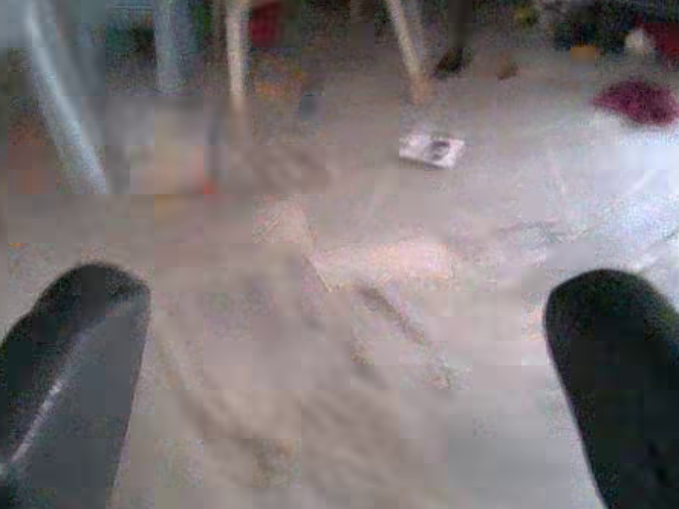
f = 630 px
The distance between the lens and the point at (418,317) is 112.6 cm.
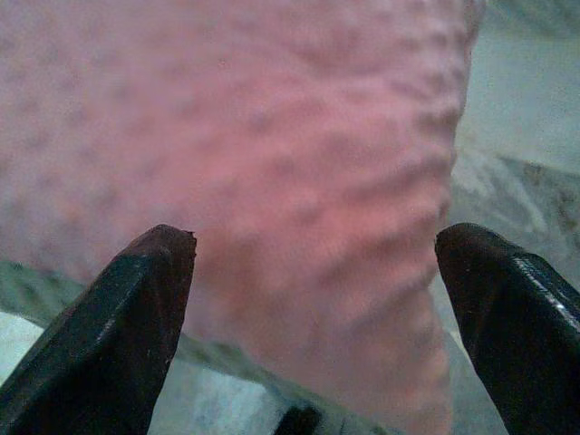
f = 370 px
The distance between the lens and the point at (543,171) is 61.5 cm.
